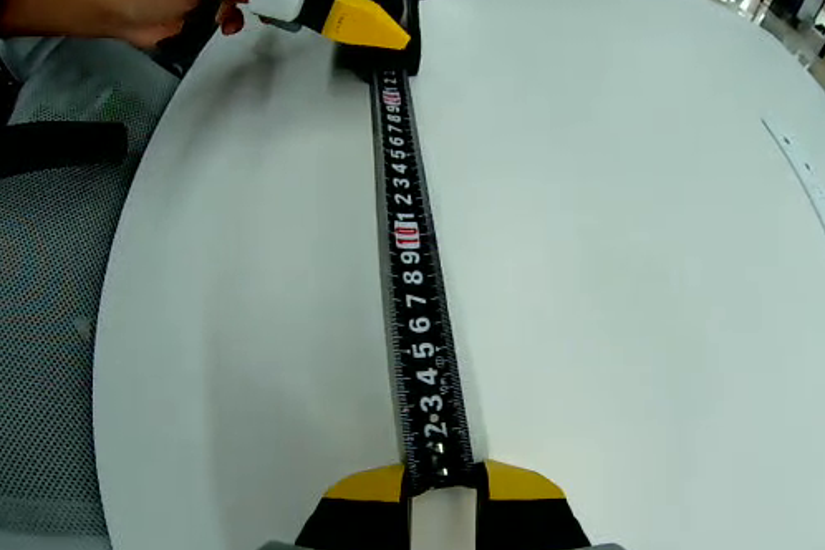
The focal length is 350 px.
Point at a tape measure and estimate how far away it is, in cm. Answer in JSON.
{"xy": [424, 370], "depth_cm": 11.9}
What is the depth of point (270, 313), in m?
0.15
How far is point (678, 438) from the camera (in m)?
0.12
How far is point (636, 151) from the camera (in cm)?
17.7
